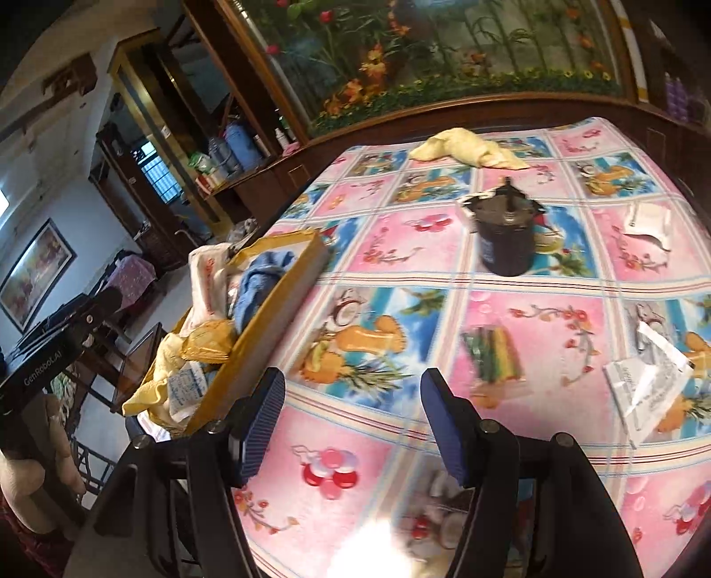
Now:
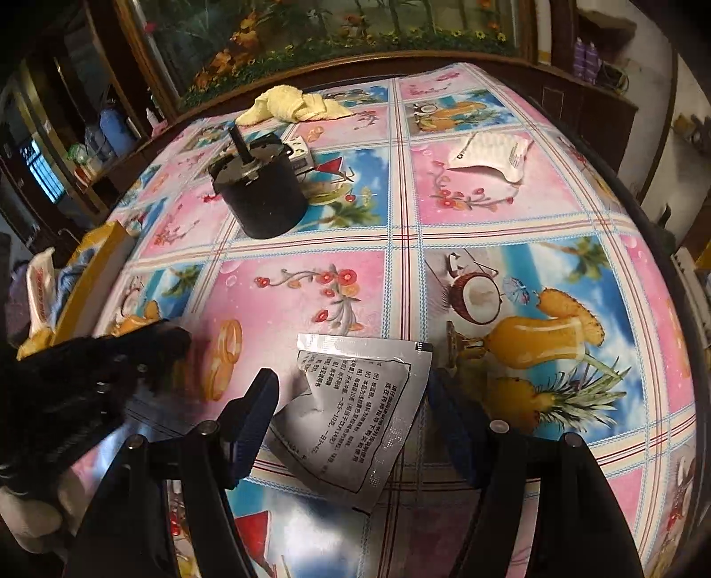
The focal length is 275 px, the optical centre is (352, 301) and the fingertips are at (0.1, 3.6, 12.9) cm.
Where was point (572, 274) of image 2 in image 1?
[701, 322]
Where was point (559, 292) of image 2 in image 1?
[695, 334]
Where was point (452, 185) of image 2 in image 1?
[629, 249]
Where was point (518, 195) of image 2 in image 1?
[670, 260]
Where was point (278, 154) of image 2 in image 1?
[531, 208]
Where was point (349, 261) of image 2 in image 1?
[580, 304]
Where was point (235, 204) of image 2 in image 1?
[483, 243]
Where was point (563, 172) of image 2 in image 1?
[694, 242]
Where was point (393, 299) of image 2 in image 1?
[613, 335]
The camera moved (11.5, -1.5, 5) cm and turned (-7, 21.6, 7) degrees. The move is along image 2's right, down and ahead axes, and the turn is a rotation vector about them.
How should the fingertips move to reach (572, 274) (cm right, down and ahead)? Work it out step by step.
Same point in image 1: (701, 322)
Lens distortion: too large to triangulate
Depth by eye: about 12.5 cm
Right of the camera: about 13.2 cm
Down from the camera: about -1.6 cm
From the fingertips = (right, down, depth) - fingertips = (13.2, -1.6, 12.5) - (0.1, 3.6, 12.9) = (13.1, -5.2, -0.4) cm
Between the fingers? no
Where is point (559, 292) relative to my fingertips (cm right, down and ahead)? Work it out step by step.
Same point in image 1: (695, 334)
Lens distortion: too large to triangulate
Depth by eye: about 12.4 cm
Right of the camera: about 11.9 cm
Down from the camera: about -0.5 cm
From the fingertips = (right, down, depth) - fingertips = (11.9, -0.5, 12.4) - (0.1, 3.6, 12.9) = (11.8, -4.1, -0.5) cm
Between the fingers? no
